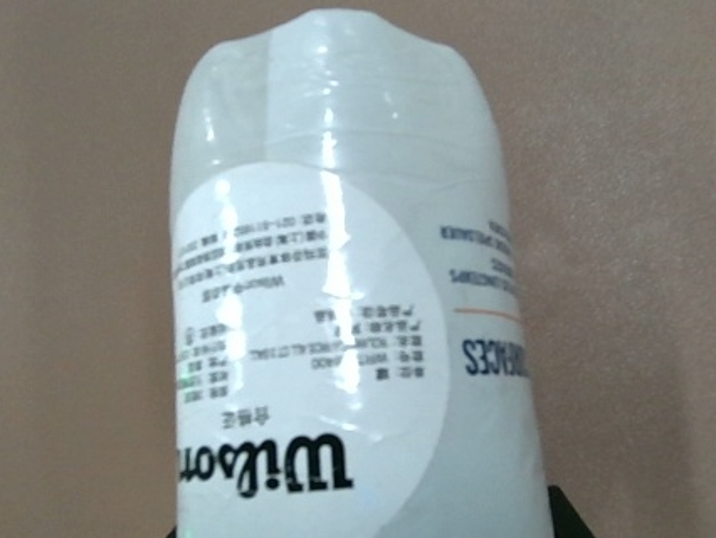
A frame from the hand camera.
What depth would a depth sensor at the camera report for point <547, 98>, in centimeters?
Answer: Its depth is about 17.9 centimeters.
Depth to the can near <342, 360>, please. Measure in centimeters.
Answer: Approximately 10.5 centimeters.
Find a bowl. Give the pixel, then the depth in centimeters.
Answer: I don't see the bowl anywhere in the frame.
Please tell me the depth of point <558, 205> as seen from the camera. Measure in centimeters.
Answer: The camera is 17.0 centimeters from point <558, 205>.
